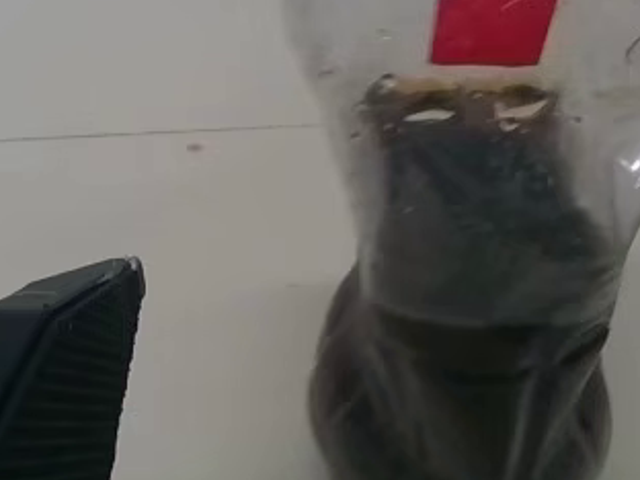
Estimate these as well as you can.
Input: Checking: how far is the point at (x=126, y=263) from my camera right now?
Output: Around 10.0 centimetres.
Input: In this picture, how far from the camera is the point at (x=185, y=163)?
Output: Around 25.6 centimetres.
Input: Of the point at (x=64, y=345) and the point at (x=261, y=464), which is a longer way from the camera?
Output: The point at (x=261, y=464).
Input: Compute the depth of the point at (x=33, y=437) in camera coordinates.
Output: Around 7.0 centimetres.
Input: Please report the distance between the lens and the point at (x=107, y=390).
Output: Around 8.8 centimetres.
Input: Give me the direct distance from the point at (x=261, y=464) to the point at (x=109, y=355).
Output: Around 8.1 centimetres.
